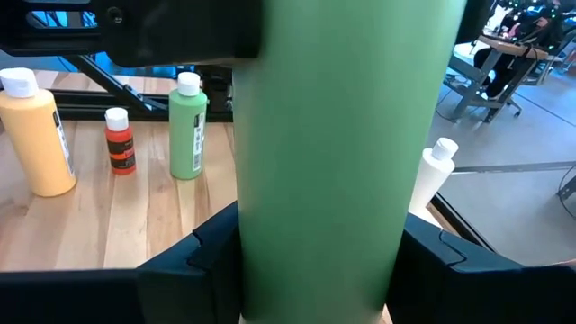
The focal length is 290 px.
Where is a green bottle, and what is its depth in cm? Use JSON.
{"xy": [189, 99], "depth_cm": 38.6}
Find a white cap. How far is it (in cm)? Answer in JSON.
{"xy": [19, 77], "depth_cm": 29.7}
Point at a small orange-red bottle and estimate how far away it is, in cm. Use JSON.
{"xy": [119, 130], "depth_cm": 39.4}
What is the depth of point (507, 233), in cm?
184.0
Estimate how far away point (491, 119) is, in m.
3.290
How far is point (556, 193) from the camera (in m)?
2.355
